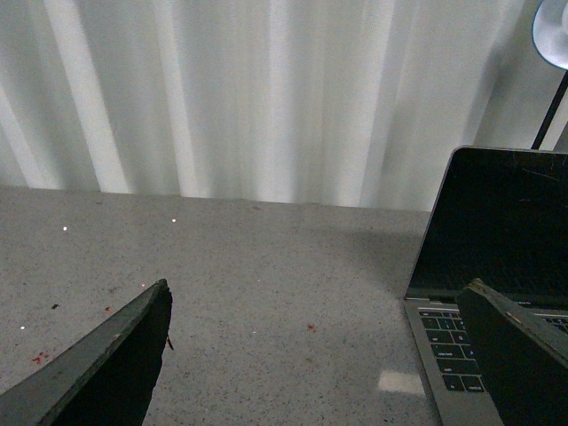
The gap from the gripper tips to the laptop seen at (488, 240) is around 34.5 centimeters.
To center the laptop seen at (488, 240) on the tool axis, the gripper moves 21.0 centimeters to the right and 13.9 centimeters down.
